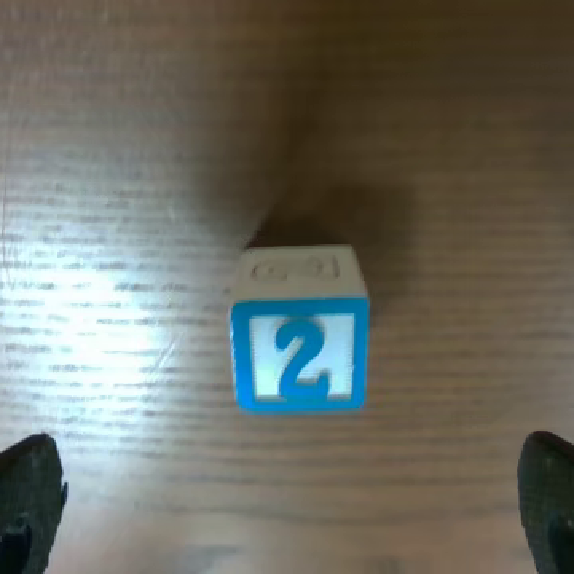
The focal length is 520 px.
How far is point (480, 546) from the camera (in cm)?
18.2
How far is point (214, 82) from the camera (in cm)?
11.9
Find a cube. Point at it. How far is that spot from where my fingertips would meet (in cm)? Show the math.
Where the fingertips would meet: pixel (281, 474), depth ≈ 9.5 cm
Cube: pixel (298, 311), depth ≈ 11.0 cm
Ahead = object depth - fingertip depth = 11.0 - 9.5 = 1.5 cm
Right of the fingertips ≈ 0.4 cm
Down from the fingertips ≈ -2.9 cm
Total distance = √(ahead² + right² + down²) = √(1.5² + 0.4² + (-2.9)²) = 3.3 cm
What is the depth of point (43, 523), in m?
0.091
